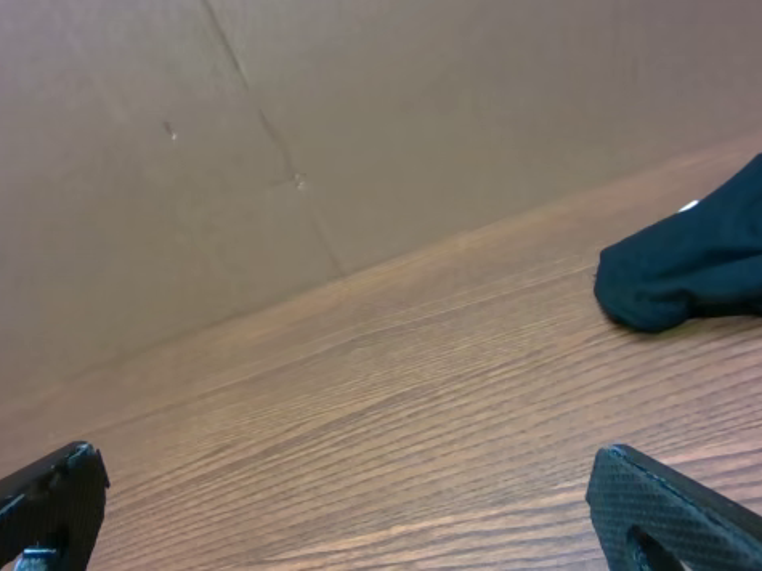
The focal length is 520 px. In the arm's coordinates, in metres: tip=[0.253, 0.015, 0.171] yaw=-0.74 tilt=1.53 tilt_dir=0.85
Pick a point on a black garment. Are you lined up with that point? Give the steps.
Black garment: pixel (759, 252)
Going straight down, the gripper lands: below the picture
Error right in the picture ~ 0.226 m
Error up in the picture ~ 0.248 m
Picture right, in the arm's axes = (cos(yaw), sin(yaw)) = (cos(-0.74), sin(-0.74)) = (0.738, -0.674)
Picture up, in the arm's axes = (-sin(yaw), cos(yaw)) = (0.674, 0.738)
Move = error right * picture right + error up * picture up = 0.226 * (0.738, -0.674) + 0.248 * (0.674, 0.738) = (0.334, 0.031) m
New position = tip + move = (0.253, 0.015) + (0.334, 0.031) = (0.587, 0.046) m
Length of the move = sqrt(0.334**2 + 0.031**2) = 0.335 m
Lined up (within 0.02 m)? 0.335 >= 0.02, so no
